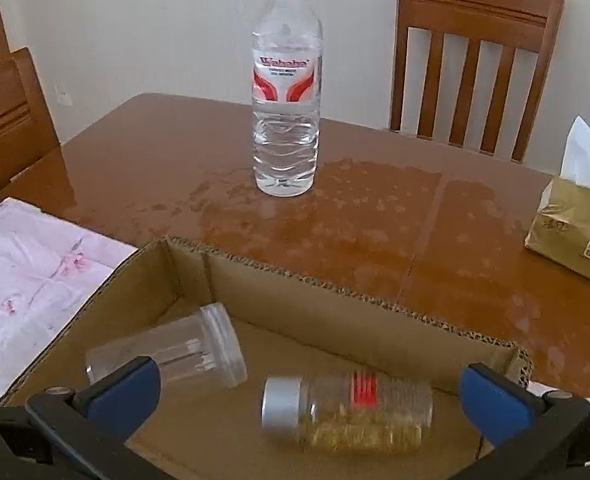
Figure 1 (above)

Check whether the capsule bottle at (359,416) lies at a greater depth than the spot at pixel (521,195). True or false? false
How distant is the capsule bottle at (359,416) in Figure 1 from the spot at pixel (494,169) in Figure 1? 37.0 centimetres
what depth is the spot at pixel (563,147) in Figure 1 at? 104.2 centimetres
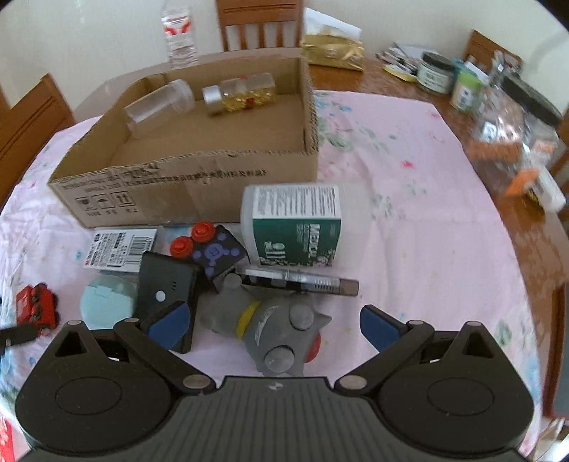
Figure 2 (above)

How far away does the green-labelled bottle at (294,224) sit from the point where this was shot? 16.0 centimetres
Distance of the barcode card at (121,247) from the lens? 21.3 centimetres
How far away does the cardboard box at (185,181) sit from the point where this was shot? 18.4 centimetres
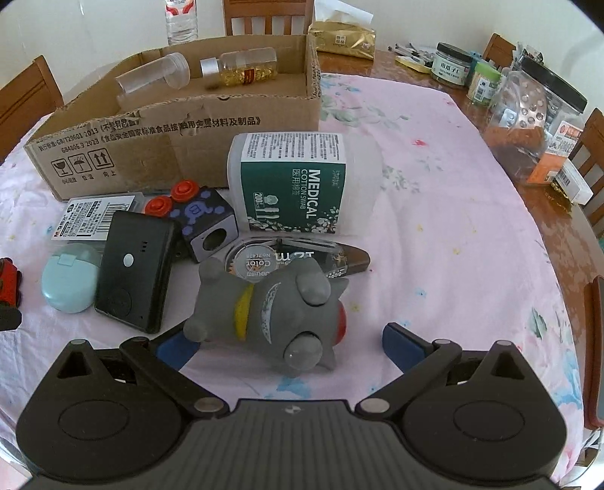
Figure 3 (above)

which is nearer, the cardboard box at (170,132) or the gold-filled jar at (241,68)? the cardboard box
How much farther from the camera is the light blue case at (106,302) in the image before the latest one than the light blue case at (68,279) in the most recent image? 3.4 centimetres
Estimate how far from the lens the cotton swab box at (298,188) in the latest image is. 14.5 centimetres
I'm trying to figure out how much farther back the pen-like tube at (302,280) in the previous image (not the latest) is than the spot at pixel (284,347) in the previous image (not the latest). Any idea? 2.4 centimetres
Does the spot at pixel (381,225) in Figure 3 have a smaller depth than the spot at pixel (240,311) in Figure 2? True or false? false
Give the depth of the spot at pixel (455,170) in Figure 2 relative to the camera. 26.5 centimetres
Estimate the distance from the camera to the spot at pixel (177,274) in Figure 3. 16.6 centimetres
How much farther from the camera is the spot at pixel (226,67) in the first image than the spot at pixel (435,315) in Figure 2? 114.7 centimetres
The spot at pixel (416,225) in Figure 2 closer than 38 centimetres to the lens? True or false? true
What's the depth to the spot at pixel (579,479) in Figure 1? 5.3 centimetres
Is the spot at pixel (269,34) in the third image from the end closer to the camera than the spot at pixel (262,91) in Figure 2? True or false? false
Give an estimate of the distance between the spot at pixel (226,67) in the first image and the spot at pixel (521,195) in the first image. 107.9 centimetres
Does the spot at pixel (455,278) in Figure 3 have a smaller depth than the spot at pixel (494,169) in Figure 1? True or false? true
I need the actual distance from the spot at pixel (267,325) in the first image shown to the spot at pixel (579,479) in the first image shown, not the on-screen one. 27.3 centimetres
